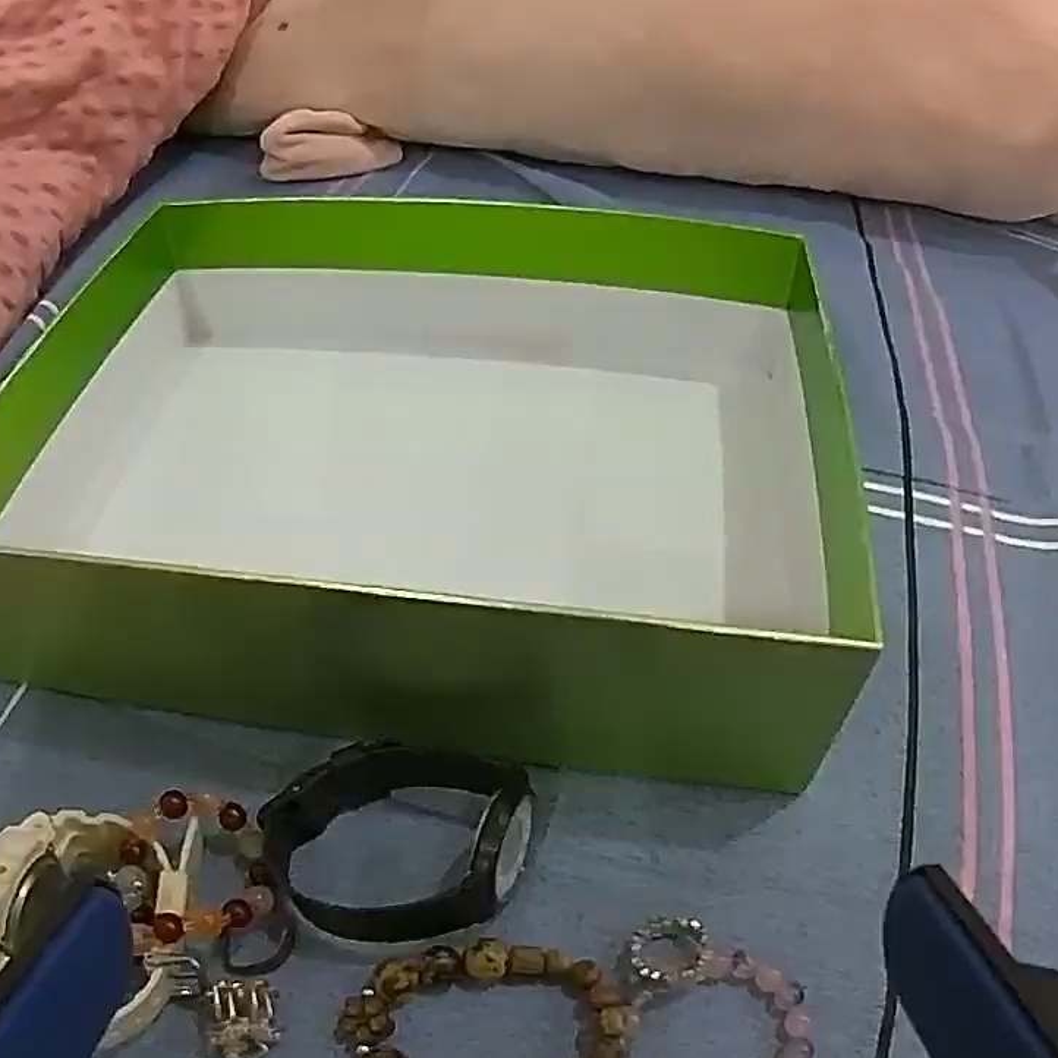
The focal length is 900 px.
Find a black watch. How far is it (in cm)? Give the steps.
Pixel: (359, 775)
Edge pixels: (257, 822), (522, 864)
Apparent span = √((522 − 257)² + (864 − 822)²) = 268 px
True span ≈ 7.4 cm
Distance from the camera = focal length × true span / apparent span = 900 × 7.4 / 268 = 24.9 cm
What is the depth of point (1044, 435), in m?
0.361
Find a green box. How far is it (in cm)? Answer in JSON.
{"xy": [490, 476], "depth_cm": 33.6}
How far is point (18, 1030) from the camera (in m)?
0.078
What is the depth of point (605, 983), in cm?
21.5
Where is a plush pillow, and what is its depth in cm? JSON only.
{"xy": [733, 13], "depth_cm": 41.0}
